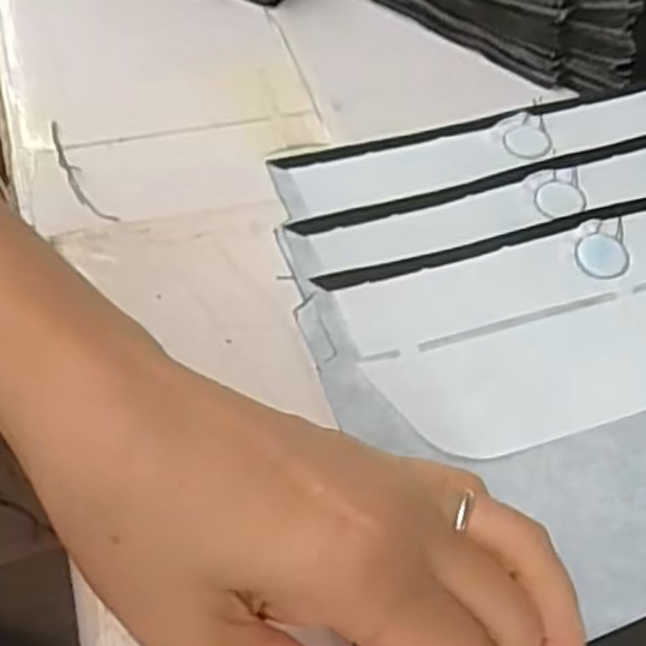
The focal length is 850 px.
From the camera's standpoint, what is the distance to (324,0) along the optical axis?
1.754 feet

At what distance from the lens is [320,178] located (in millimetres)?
388

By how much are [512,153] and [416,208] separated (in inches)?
2.35

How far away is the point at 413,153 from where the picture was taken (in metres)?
0.398

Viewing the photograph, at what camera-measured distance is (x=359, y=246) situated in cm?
35.4

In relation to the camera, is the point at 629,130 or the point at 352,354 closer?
the point at 352,354

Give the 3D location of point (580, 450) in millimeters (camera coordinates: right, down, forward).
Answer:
(90, 45, 287)

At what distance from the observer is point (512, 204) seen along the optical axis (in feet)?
1.218

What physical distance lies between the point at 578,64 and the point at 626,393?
0.756 feet

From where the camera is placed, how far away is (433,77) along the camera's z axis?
49.0cm

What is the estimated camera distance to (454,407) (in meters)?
0.297

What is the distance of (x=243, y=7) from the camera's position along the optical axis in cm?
52.9

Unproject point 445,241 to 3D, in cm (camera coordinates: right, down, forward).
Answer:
(5.2, -3.2, 35.6)

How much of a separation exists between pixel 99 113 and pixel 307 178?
135 mm

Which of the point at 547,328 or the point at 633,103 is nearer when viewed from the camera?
the point at 547,328

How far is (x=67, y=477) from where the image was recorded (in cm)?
19.3

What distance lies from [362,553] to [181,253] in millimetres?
201

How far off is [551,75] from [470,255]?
17.1 centimetres

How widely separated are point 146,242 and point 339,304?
8.4cm

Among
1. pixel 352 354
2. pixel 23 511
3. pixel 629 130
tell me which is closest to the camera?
pixel 352 354

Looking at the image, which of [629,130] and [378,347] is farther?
[629,130]

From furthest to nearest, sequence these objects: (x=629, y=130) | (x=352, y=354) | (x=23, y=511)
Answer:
1. (x=23, y=511)
2. (x=629, y=130)
3. (x=352, y=354)

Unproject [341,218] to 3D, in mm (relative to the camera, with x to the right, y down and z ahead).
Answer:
(9, -42, 366)
